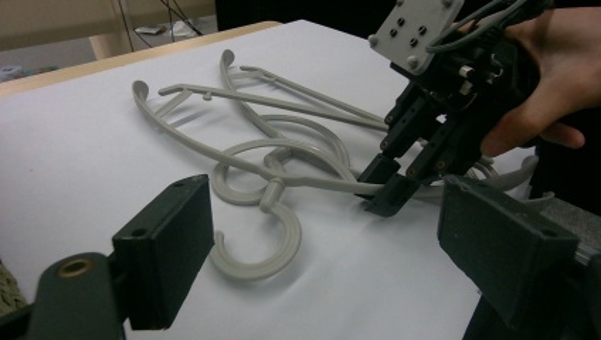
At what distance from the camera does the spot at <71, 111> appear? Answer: I'd estimate 34 cm.
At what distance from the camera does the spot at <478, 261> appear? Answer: I'd estimate 8 cm.
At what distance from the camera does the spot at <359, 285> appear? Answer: I'd estimate 21 cm.
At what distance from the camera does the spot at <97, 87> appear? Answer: I'd estimate 39 cm.
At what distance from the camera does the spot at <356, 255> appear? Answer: I'd estimate 23 cm.
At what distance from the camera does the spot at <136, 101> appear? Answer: I'd estimate 34 cm.
